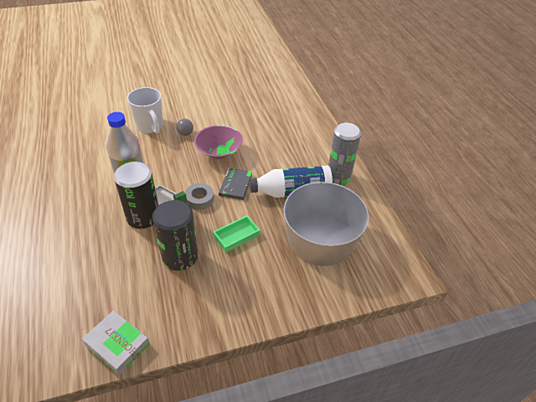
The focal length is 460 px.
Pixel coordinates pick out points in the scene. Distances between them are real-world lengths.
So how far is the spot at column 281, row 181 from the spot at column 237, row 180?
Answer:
~4.3 inches
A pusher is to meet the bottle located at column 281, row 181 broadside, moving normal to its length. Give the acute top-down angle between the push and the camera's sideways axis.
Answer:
~80 degrees
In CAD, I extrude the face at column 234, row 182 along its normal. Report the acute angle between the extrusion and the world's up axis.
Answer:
~0 degrees
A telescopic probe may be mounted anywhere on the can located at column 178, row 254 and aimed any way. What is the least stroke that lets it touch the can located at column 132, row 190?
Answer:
~2.4 inches
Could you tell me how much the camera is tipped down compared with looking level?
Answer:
~47 degrees
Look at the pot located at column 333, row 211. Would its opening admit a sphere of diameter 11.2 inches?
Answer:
No
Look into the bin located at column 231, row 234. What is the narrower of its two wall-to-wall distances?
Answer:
~1.5 inches
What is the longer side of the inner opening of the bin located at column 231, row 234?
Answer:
~2.8 inches
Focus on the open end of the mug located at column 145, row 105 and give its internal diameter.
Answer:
~2.8 inches
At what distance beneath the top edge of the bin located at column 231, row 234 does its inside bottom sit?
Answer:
~0.5 inches
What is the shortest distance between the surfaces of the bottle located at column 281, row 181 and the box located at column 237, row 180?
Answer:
~0.4 inches
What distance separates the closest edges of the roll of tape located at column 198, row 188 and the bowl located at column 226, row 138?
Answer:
~2.7 inches
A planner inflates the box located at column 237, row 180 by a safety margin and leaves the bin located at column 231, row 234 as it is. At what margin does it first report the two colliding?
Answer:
~2.1 inches
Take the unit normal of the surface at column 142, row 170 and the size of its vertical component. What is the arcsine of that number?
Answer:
~89 degrees
